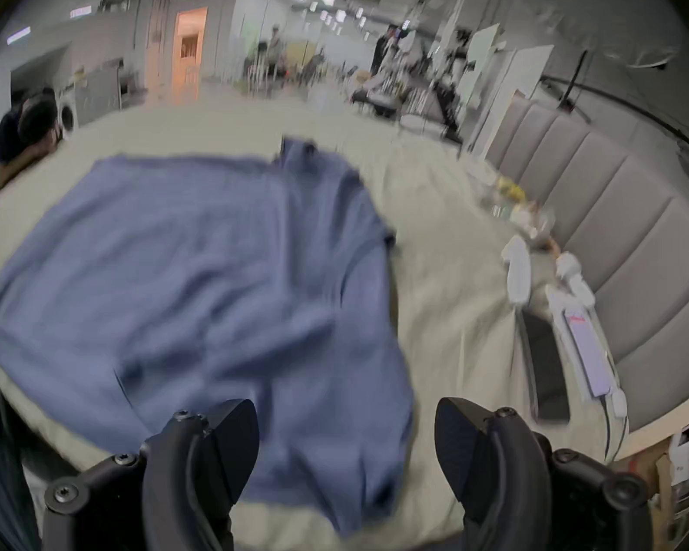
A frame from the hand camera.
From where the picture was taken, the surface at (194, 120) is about 0.599 m away.
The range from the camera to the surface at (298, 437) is 0.155 m.
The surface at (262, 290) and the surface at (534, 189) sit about 0.823 m from each other.
